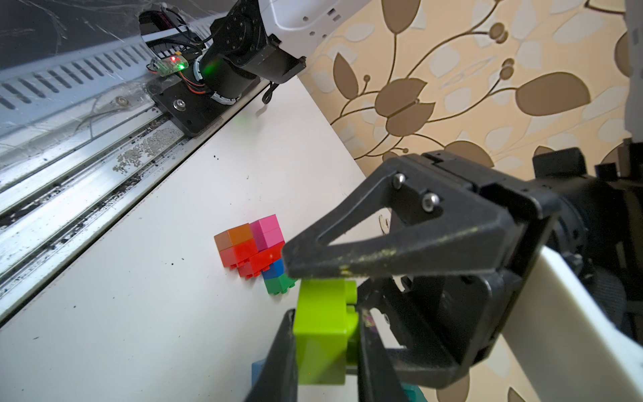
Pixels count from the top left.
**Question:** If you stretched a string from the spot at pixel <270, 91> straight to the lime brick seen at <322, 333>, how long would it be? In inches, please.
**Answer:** Around 16.6 inches.

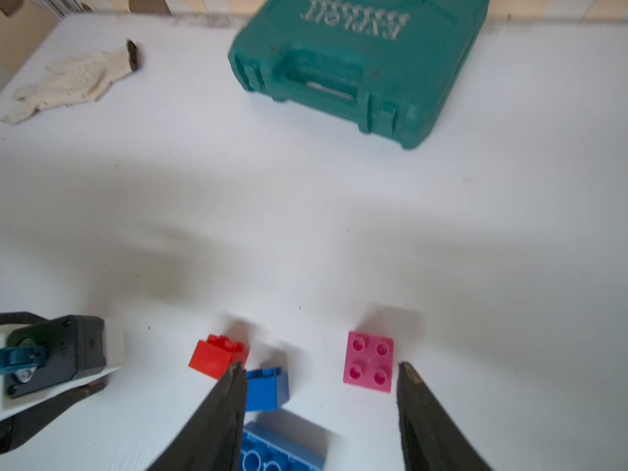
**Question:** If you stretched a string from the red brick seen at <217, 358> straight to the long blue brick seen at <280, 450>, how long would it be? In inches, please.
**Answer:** Around 2.9 inches.

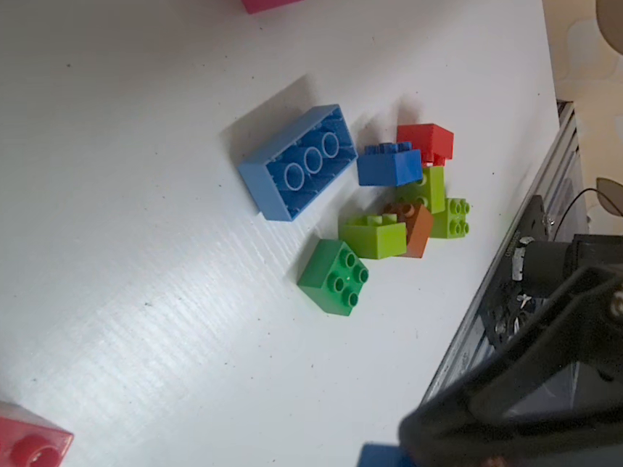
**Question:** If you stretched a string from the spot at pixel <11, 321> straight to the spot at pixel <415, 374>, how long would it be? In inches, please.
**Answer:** Around 10.9 inches.

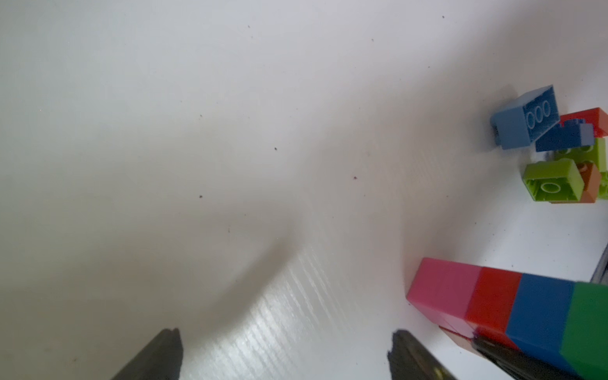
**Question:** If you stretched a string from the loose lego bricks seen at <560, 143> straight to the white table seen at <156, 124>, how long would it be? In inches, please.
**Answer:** Around 13.5 inches.

